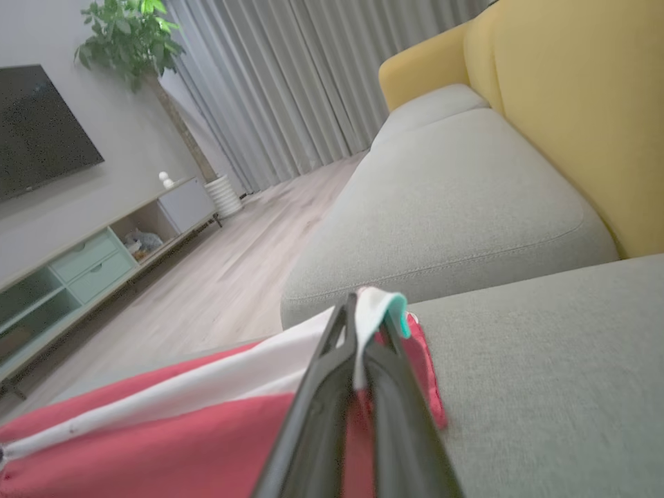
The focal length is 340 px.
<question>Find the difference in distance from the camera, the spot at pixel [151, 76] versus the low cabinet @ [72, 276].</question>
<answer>approximately 1.09 m</answer>
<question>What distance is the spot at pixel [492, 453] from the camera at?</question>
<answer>approximately 0.20 m</answer>
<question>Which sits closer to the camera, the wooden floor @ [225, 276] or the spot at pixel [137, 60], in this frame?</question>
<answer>the wooden floor @ [225, 276]</answer>
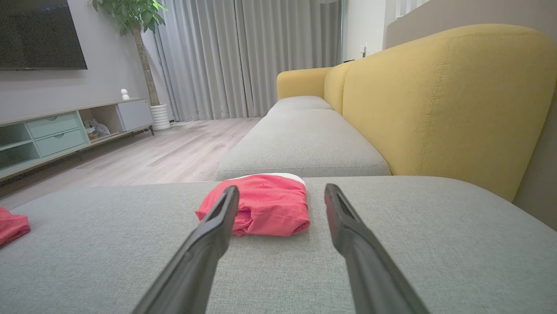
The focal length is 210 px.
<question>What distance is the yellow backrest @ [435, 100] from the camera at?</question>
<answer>approximately 0.50 m</answer>
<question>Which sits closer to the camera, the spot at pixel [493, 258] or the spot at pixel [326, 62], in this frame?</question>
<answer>the spot at pixel [493, 258]</answer>
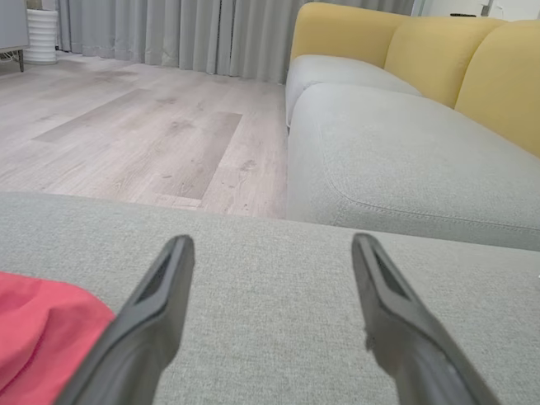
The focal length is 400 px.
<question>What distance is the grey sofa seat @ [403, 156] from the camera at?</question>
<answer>approximately 0.72 m</answer>
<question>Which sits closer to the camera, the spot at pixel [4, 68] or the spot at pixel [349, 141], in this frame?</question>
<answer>the spot at pixel [349, 141]</answer>
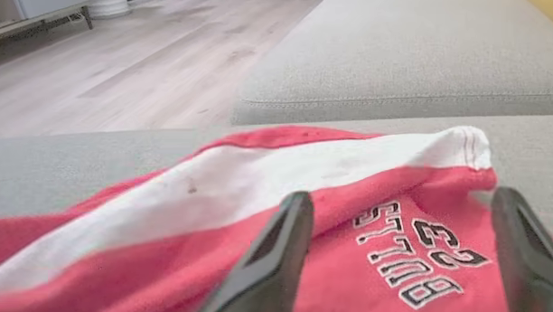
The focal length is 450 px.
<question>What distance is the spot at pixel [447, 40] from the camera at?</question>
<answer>approximately 0.65 m</answer>
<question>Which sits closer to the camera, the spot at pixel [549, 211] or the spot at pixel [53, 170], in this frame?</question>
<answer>the spot at pixel [549, 211]</answer>
